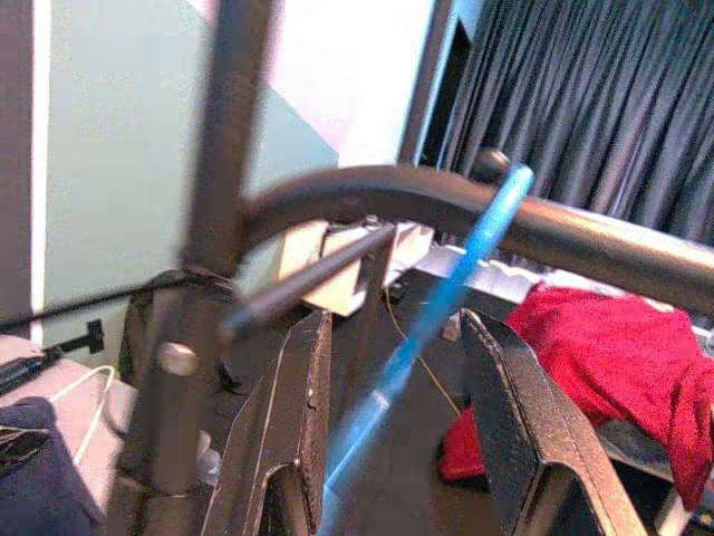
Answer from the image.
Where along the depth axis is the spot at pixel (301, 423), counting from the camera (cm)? approx. 7.3 centimetres
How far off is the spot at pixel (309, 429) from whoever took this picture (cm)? approx. 7.3 centimetres
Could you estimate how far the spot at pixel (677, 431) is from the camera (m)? approx. 1.060 metres
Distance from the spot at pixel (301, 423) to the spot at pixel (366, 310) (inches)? approx. 22.2 inches
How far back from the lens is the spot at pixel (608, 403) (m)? approx. 1.105 metres
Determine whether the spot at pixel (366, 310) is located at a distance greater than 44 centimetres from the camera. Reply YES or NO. YES
